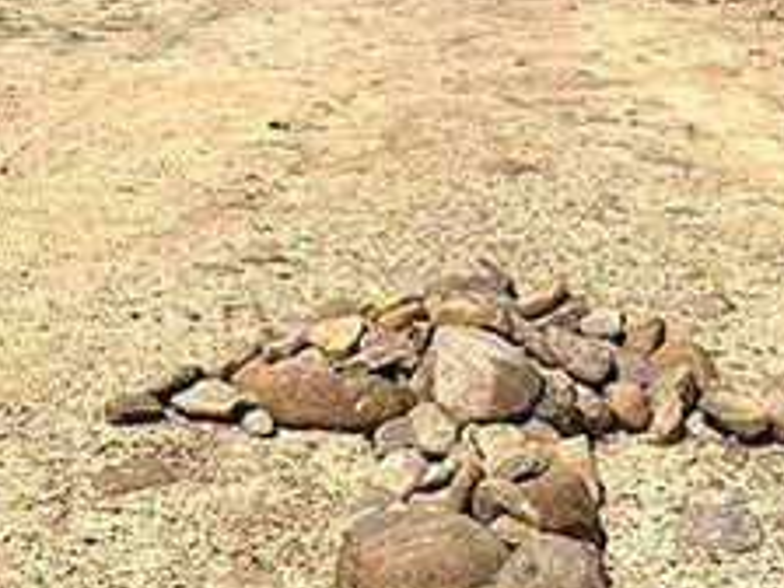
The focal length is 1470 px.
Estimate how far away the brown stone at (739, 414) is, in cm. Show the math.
Edges: (698, 402), (771, 429)
Real size ~ 16.5 cm
Size in the image = sqrt((771 - 698)**2 + (429 - 402)**2) = 78 px
Depth = focal length * real size / size in the image = 1470 * 16.5 / 78 = 311.0 cm
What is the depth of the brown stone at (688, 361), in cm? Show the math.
Edges: (651, 367), (717, 368)
Real size ~ 15.1 cm
Size in the image = sqrt((717 - 651)**2 + (368 - 367)**2) = 66 px
Depth = focal length * real size / size in the image = 1470 * 15.1 / 66 = 336.3 cm
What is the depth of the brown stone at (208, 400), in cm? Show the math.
Edges: (170, 401), (246, 408)
Real size ~ 16.4 cm
Size in the image = sqrt((246 - 170)**2 + (408 - 401)**2) = 76 px
Depth = focal length * real size / size in the image = 1470 * 16.4 / 76 = 317.2 cm
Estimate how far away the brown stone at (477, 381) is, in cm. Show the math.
Edges: (428, 376), (541, 377)
Real size ~ 23.5 cm
Size in the image = sqrt((541 - 428)**2 + (377 - 376)**2) = 113 px
Depth = focal length * real size / size in the image = 1470 * 23.5 / 113 = 305.7 cm
